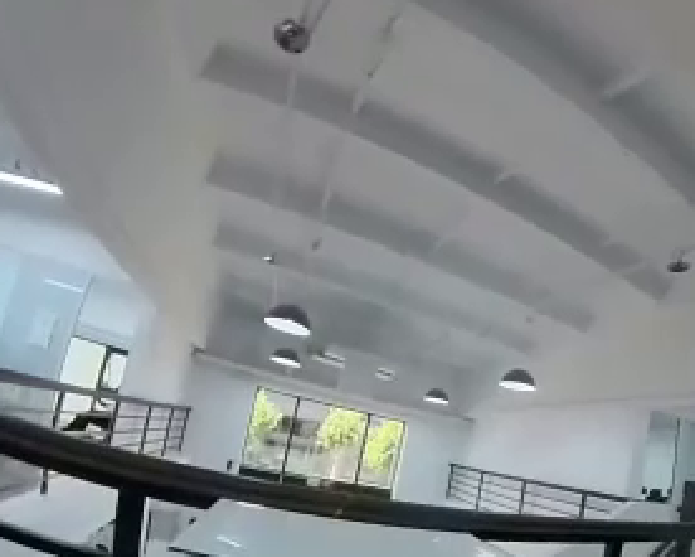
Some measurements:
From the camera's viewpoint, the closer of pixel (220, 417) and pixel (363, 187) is pixel (363, 187).
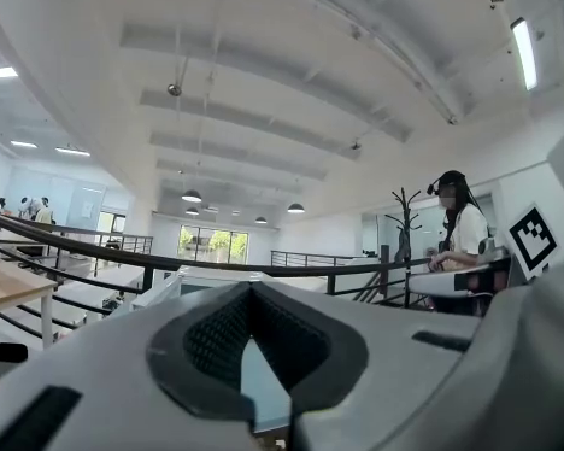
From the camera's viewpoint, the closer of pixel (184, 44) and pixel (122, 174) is pixel (184, 44).
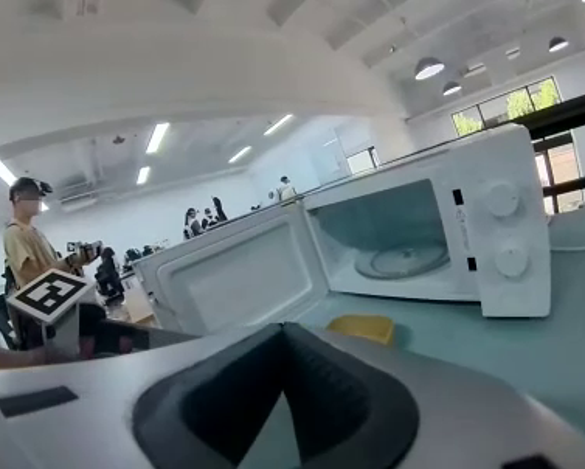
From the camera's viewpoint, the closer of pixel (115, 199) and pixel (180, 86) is pixel (180, 86).
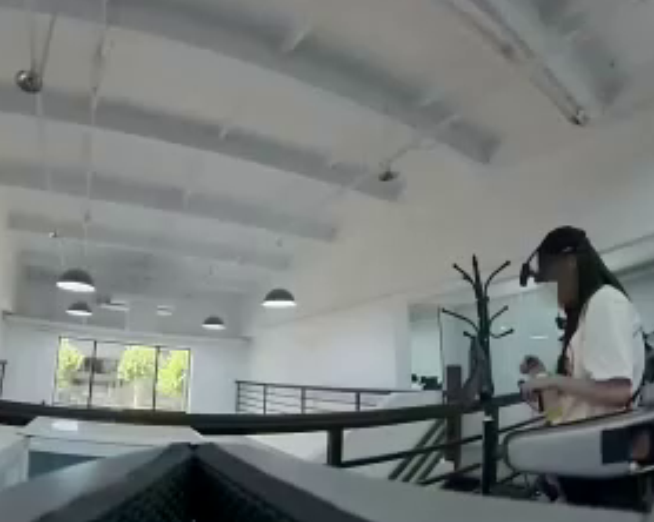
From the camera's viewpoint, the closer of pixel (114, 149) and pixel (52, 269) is pixel (114, 149).
